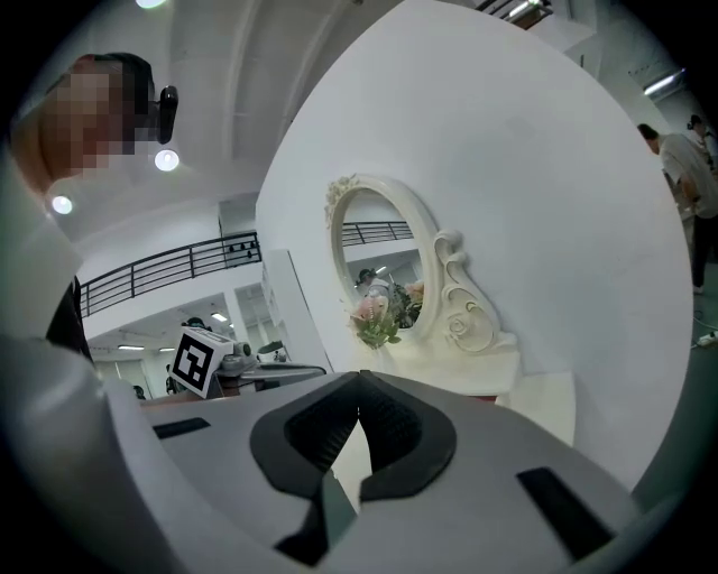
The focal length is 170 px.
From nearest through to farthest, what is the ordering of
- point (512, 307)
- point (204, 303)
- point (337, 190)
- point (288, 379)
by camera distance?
point (288, 379) → point (512, 307) → point (337, 190) → point (204, 303)

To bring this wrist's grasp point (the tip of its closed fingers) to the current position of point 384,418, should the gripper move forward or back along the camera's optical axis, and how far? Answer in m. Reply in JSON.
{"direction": "back", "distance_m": 0.028}

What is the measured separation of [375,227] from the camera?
24.53 inches

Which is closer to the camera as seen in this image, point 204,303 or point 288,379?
point 288,379

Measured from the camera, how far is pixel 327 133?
66.9 centimetres

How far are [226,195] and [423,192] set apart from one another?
5432 mm

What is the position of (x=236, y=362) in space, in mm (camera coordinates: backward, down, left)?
(-174, 94, 154)

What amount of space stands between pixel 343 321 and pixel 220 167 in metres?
5.603

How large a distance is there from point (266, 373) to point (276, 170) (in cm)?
190.7

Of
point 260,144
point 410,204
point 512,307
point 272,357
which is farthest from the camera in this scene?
point 260,144

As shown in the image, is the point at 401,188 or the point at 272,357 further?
the point at 272,357

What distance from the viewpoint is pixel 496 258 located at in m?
0.325

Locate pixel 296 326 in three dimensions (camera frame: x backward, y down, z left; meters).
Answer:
(-1.413, 0.343, 0.553)

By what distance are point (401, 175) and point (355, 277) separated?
1.594 feet

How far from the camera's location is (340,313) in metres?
1.010

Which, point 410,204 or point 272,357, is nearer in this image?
point 410,204

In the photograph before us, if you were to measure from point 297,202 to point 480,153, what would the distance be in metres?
1.161

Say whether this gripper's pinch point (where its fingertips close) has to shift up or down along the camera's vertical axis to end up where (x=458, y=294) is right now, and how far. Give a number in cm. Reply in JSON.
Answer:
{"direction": "up", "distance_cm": 3.7}

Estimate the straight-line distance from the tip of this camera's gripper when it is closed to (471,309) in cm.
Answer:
37.9

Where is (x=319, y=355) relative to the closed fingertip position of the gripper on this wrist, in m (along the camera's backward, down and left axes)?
(-1.326, 0.558, 0.357)

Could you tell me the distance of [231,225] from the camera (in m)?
3.851

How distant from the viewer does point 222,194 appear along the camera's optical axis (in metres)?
3.525

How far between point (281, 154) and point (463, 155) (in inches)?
63.41

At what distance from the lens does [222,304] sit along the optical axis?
3.135 m

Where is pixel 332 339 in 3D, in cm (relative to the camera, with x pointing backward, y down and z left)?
(-123.3, 38.7, 20.5)

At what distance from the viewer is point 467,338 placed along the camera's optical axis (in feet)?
1.250

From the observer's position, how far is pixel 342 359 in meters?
1.185
